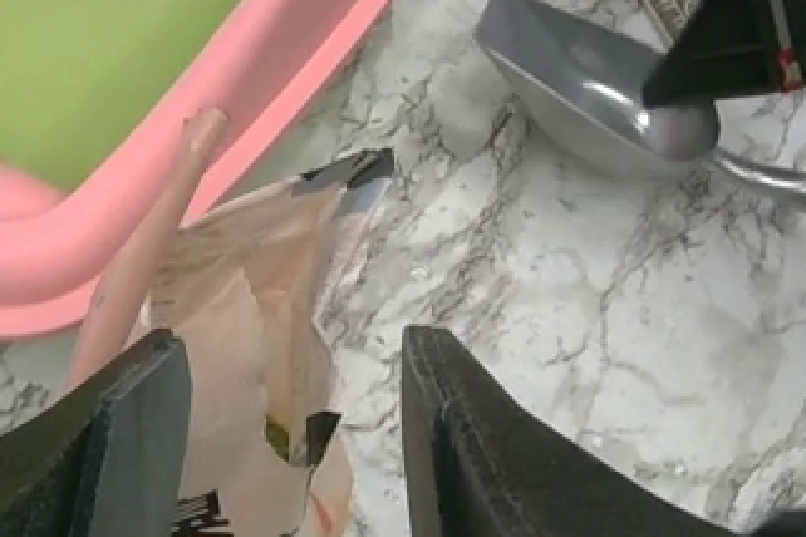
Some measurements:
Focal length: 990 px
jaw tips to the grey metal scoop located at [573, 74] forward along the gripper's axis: 312 millimetres
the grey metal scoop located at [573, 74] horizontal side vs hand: Right
